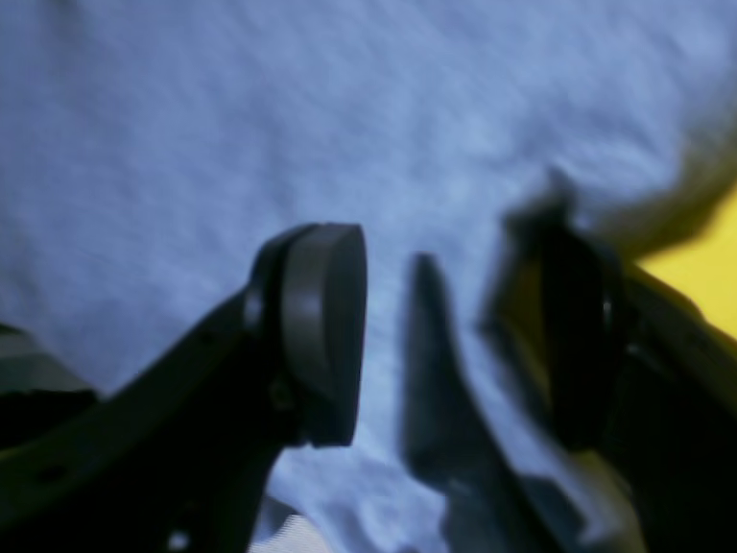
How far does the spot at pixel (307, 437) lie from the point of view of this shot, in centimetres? 10 cm
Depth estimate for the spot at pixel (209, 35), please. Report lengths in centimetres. 20 cm
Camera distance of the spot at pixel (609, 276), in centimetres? 8 cm
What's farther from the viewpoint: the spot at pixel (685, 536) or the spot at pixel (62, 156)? The spot at pixel (62, 156)
